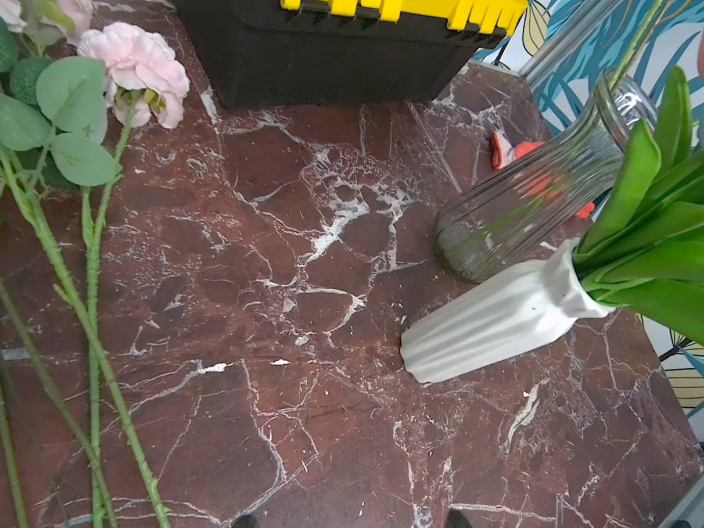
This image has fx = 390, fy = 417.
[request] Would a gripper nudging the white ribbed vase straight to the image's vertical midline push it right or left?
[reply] Left
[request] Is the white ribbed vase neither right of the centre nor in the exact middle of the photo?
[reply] No
